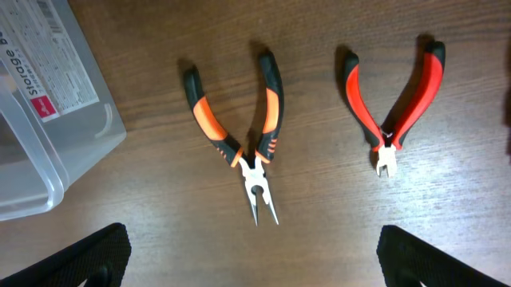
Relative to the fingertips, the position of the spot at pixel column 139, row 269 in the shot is lower.
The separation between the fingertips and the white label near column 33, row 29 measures 20 centimeters.
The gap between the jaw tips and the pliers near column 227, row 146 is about 13 centimeters.
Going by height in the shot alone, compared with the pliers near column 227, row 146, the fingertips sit lower.
